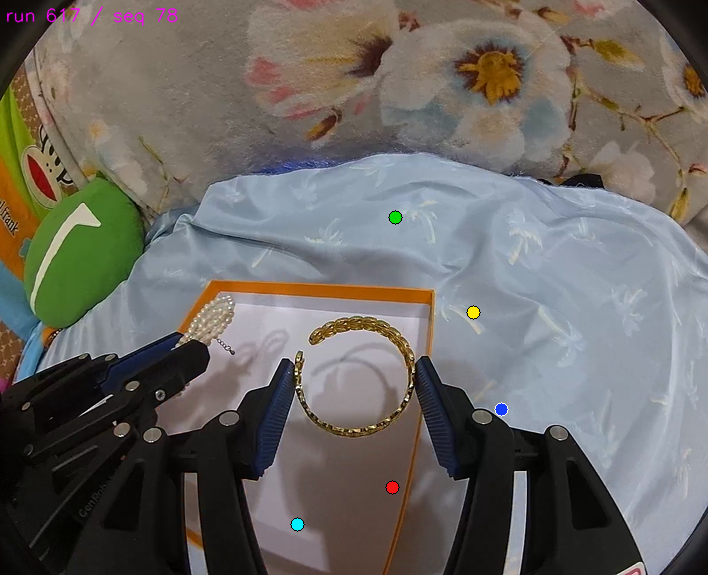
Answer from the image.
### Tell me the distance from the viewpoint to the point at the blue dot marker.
About 14.2cm

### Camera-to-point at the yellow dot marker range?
About 19.4cm

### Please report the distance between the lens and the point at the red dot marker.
About 12.9cm

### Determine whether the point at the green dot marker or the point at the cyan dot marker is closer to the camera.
The point at the cyan dot marker

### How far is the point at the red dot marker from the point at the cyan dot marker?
About 6.2cm

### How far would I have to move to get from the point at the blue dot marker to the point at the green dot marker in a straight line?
About 18.1cm

